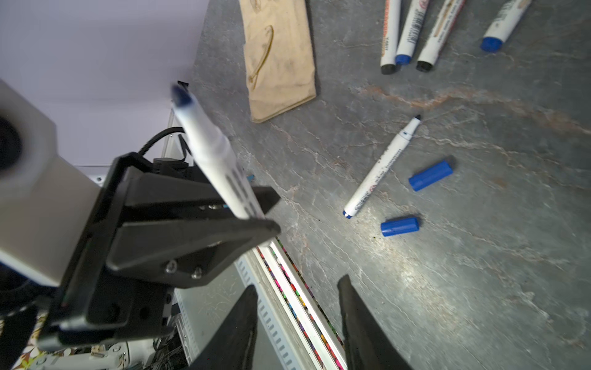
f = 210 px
Measured against the claw, the cream fabric glove lies left.
The forward distance from the fingertips along the gripper's axis to the cream fabric glove is 30 centimetres.
You point straight at the stubby blue cap @ (491, 44) after moving 15 centimetres right and 10 centimetres up.
Measured left/right from the fingertips, the black cap @ (423, 66) sits 12 centimetres right.
